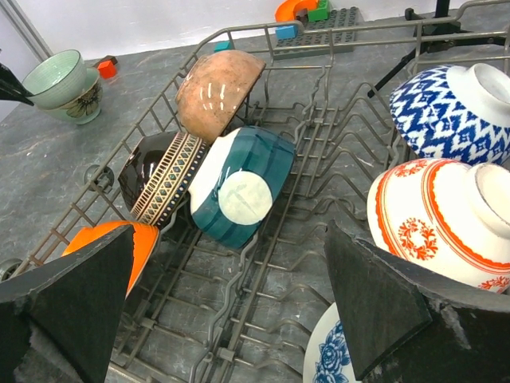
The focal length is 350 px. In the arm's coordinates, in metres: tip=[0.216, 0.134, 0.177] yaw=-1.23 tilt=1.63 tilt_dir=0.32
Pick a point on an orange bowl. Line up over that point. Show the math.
Orange bowl: at (146, 235)
Spot straight below the gripper: (288, 345)
Error right in the image ≈ -0.102 m
Error up in the image ≈ 0.082 m
Image right, in the arm's axes = (cos(yaw), sin(yaw)) = (cos(-1.23), sin(-1.23)) = (0.334, -0.942)
Image up, in the arm's axes = (-sin(yaw), cos(yaw)) = (0.942, 0.334)
Move = error right × image right + error up × image up = -0.102 × (0.334, -0.942) + 0.082 × (0.942, 0.334) = (0.043, 0.123) m
New position = tip + move = (0.216, 0.134) + (0.043, 0.123) = (0.259, 0.257) m
Length of the move = √(0.043² + 0.123²) = 0.130 m
Lined up before the move (within 0.02 m)? 0.130 ≥ 0.02, so no
